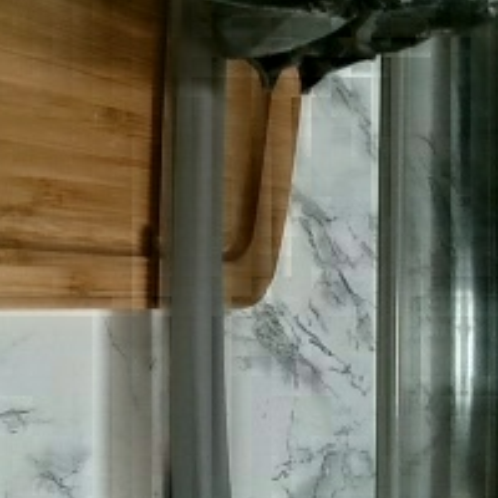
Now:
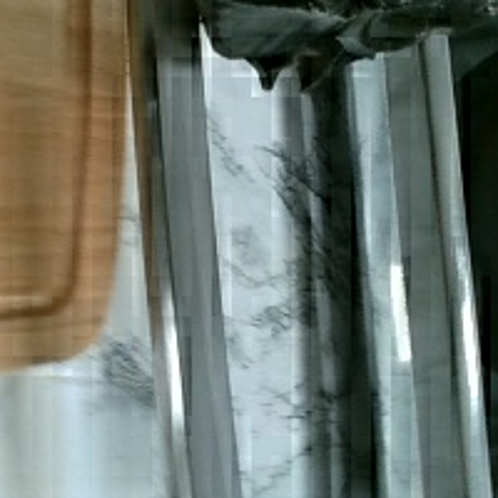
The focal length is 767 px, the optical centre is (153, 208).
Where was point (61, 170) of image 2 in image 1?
[252, 127]
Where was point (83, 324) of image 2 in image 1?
[261, 278]
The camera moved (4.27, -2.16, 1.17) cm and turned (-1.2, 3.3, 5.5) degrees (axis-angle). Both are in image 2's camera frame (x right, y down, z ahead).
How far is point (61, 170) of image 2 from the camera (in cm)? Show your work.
Same point in image 1: (252, 127)
Lens distortion: small
Without the rotation = (252, 127) rotated by (1.2, -3.3, -5.5) degrees = (199, 104)
Parallax in x = 199 - 61 = 138 px
Pixels from centre = 199 - 153 = 46 px
Depth = (focal length × move right - pixels from centre × move ahead) / parallax = (767 × 4.27 - 46 × 1.17) / 138 = (3275.09 - 53.82) / 138 = 3221.27 / 138 = 23.3 cm
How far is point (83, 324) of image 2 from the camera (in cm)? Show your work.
Same point in image 1: (261, 278)
Lens distortion: small
Without the rotation = (261, 278) rotated by (1.2, -3.3, -5.5) degrees = (222, 253)
Parallax in x = 222 - 83 = 139 px
Pixels from centre = 222 - 153 = 69 px
Depth = (focal length × move right - pixels from centre × move ahead) / parallax = (767 × 4.27 - 69 × 1.17) / 139 = (3275.09 - 80.73) / 139 = 3194.36 / 139 = 23.0 cm
